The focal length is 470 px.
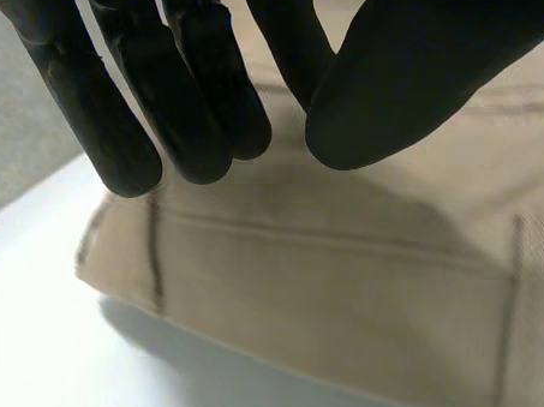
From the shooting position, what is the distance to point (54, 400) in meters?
0.320

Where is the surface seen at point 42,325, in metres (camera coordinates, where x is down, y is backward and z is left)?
(0.098, -0.371, 0.183)

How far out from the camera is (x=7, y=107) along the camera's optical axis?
1.778 feet

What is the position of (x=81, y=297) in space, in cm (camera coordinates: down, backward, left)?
(7.7, -38.2, 15.6)

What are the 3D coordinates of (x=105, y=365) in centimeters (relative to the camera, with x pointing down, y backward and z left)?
(11.3, -32.6, 11.6)

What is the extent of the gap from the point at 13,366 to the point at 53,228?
15.5 centimetres

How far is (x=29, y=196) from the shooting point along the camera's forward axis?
555mm

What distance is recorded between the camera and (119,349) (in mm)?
333

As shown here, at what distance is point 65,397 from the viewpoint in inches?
12.56

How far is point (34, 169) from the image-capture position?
0.571m

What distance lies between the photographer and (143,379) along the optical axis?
310 millimetres

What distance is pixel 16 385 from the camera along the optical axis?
1.113 ft

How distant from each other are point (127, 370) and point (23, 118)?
14.89 inches

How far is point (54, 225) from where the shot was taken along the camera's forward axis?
1.551 feet

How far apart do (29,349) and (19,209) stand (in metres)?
0.234
